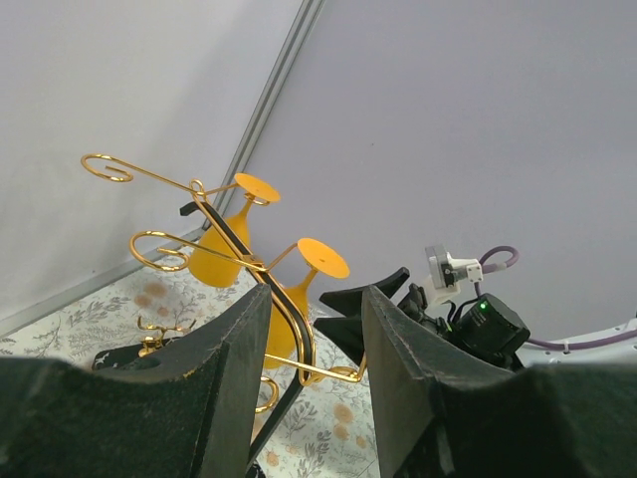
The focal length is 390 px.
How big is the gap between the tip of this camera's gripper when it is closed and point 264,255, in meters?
0.861

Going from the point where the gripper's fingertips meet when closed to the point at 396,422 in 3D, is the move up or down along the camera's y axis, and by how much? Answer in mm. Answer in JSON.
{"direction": "down", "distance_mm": 20}

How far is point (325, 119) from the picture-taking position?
85.3 cm

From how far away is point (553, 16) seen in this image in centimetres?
68.5

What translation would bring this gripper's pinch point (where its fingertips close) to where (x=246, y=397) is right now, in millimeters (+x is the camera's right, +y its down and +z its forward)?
(-17, 24, -43)

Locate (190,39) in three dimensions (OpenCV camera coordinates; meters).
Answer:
(-0.185, -0.291, 0.543)

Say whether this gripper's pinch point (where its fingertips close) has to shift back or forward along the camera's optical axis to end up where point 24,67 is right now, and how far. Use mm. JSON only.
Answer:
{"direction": "forward", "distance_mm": 211}

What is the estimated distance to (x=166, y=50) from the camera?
1.686 ft

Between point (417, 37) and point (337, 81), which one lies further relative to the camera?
point (337, 81)

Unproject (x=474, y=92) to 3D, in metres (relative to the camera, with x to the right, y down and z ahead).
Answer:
(0.302, -0.300, 0.756)

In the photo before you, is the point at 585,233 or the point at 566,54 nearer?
the point at 566,54

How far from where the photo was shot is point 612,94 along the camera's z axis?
27.41 inches

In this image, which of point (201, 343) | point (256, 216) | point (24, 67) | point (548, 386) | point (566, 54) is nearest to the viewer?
point (548, 386)

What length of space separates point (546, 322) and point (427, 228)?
338 millimetres

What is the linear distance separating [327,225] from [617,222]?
1.955 ft

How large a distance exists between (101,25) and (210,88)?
258 mm

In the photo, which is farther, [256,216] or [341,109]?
[256,216]

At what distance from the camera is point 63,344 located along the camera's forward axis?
530mm

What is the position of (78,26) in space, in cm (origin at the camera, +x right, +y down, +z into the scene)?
(-24.4, -21.9, 38.4)

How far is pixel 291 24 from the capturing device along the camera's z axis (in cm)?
78.9

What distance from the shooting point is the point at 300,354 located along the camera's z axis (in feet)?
1.152

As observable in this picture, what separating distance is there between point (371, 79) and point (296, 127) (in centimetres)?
19.6

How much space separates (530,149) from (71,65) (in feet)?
2.510

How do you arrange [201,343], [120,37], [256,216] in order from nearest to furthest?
1. [201,343]
2. [120,37]
3. [256,216]

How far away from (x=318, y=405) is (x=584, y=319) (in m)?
0.607

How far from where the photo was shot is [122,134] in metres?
0.531

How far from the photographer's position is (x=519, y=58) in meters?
0.718
